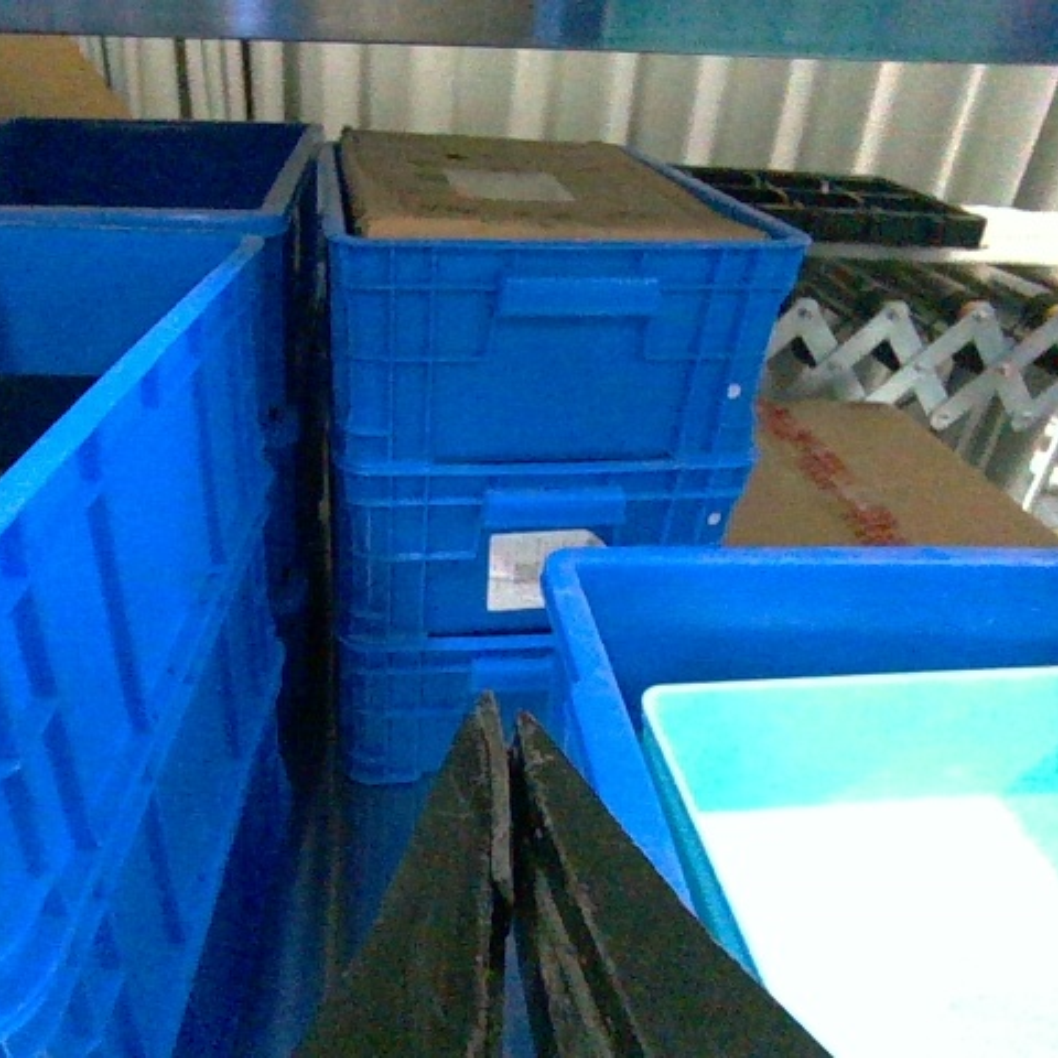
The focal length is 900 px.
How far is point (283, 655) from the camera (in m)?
0.692
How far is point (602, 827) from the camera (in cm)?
7.9
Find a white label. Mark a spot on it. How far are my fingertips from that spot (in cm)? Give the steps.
Where the fingertips would meet: at (493, 751), depth ≈ 10.0 cm
White label: at (492, 186), depth ≈ 71.7 cm
Ahead = object depth - fingertip depth = 71.7 - 10.0 = 61.7 cm
Right of the fingertips ≈ 5.3 cm
Down from the fingertips ≈ -31.6 cm
Total distance = sqrt(ahead^2 + right^2 + down^2) = sqrt(61.7^2 + 5.3^2 + (-31.6)^2) = 69.5 cm
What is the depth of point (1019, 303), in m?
1.135
